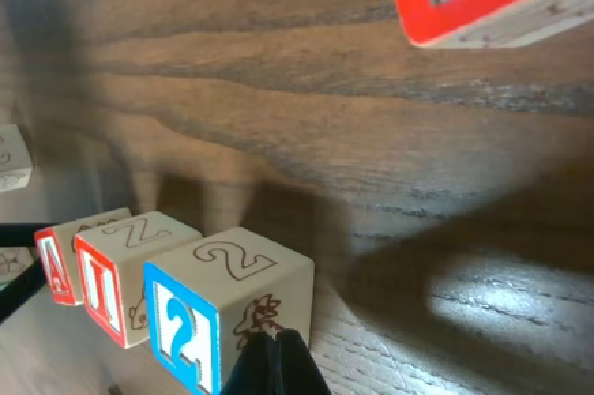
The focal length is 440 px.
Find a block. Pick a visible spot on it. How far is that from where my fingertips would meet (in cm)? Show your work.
Where the fingertips would meet: pixel (267, 364), depth ≈ 9.5 cm
Block: pixel (228, 283), depth ≈ 9.7 cm
Forward = object depth - fingertip depth = 9.7 - 9.5 = 0.2 cm
Right of the fingertips ≈ -0.9 cm
Down from the fingertips ≈ -1.7 cm
Straight-line distance = √(forward² + right² + down²) = √(0.2² + (-0.9)² + (-1.7)²) = 1.9 cm
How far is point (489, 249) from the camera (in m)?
0.075
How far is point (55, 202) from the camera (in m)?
0.244
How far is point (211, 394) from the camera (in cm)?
9.8
